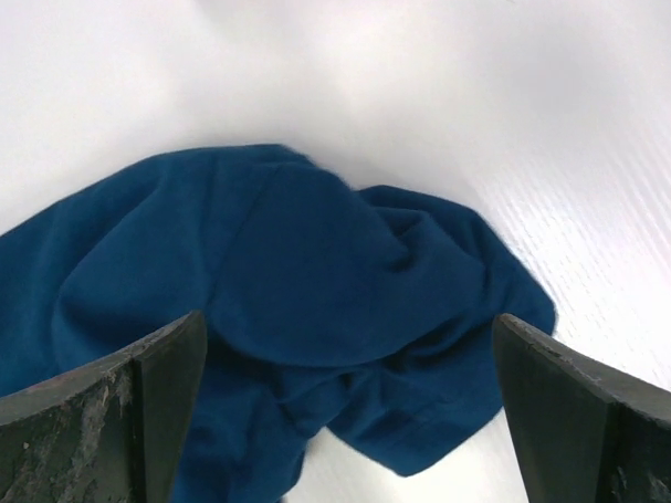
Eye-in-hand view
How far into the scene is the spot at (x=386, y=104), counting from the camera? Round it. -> About 23 cm.
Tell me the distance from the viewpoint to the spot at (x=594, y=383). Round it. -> About 9 cm.
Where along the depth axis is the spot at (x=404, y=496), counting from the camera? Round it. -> About 24 cm.
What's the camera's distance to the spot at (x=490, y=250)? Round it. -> About 22 cm.
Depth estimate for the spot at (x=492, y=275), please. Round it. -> About 22 cm.
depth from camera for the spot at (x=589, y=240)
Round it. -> About 22 cm.
